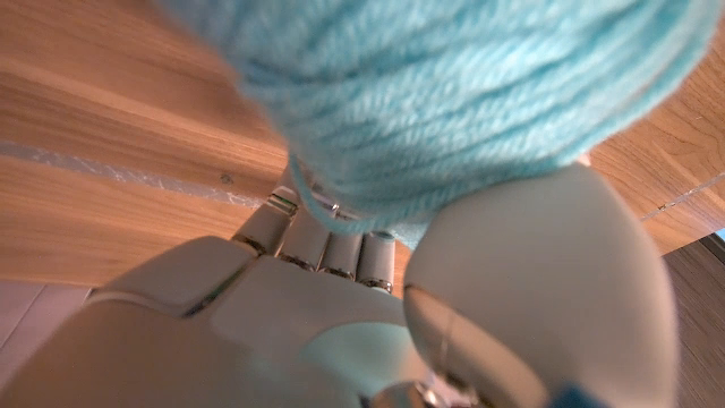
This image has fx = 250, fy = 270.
**Question:** Which of the point at x=636, y=137 or the point at x=196, y=56 is the shorter distance from the camera? Use a full sentence.
**Answer:** From the camera's viewpoint, the closer of the point at x=636, y=137 and the point at x=196, y=56 is the point at x=196, y=56.

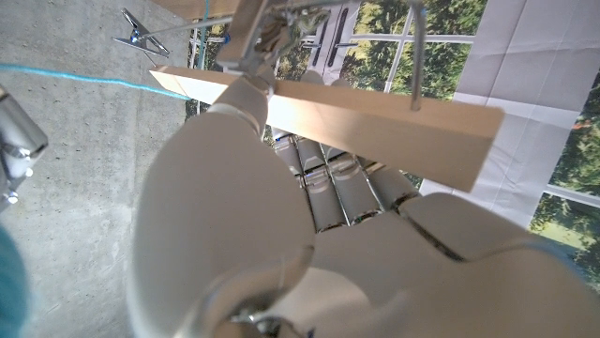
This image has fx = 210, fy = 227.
**Question:** Which of the point at x=89, y=146 or the point at x=496, y=44 is the shorter distance from the camera? Use a full sentence.
**Answer:** From the camera's viewpoint, the closer of the point at x=89, y=146 and the point at x=496, y=44 is the point at x=496, y=44.

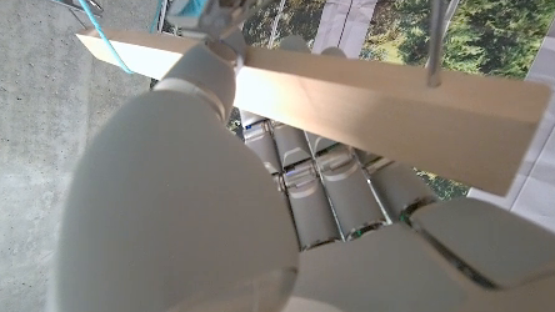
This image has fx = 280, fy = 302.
**Question:** Which of the point at x=85, y=131 or the slat at pixel x=379, y=105 is the shorter distance from the camera? Use a full sentence.
**Answer:** From the camera's viewpoint, the closer of the point at x=85, y=131 and the slat at pixel x=379, y=105 is the slat at pixel x=379, y=105.

